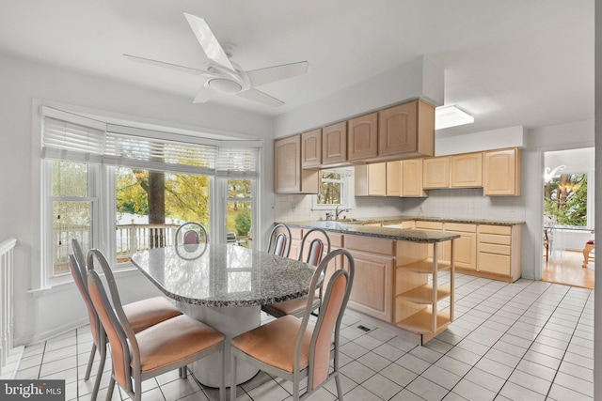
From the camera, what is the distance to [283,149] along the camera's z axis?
4051 millimetres

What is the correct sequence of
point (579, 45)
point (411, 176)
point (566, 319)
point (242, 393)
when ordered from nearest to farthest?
point (242, 393) < point (579, 45) < point (566, 319) < point (411, 176)

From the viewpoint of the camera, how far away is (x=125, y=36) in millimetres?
2088

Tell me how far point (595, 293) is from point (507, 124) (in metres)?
4.17

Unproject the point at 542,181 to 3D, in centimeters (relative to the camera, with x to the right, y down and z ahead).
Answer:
(388, -30, 448)

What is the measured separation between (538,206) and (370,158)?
3539 mm

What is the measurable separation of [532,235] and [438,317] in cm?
320

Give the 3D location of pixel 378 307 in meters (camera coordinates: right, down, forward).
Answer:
(0.76, 1.05, 2.73)

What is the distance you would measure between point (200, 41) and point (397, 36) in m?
1.43

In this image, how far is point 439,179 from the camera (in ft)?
17.9

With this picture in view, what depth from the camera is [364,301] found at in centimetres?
288

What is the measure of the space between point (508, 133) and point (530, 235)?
5.63ft

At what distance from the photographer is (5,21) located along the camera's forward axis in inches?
75.2

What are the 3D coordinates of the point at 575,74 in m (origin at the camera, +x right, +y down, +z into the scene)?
(2.61, -1.20, 2.65)

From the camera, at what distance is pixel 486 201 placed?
5.12 metres

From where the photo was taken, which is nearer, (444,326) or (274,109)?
(444,326)

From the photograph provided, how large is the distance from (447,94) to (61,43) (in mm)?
3654

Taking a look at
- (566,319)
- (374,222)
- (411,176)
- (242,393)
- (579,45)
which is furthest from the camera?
(411,176)

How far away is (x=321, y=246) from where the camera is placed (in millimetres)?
2398

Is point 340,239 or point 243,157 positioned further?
point 243,157

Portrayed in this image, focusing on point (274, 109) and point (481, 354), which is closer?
point (481, 354)

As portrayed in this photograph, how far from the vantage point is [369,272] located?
2.83m

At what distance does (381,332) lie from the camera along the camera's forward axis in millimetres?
2680
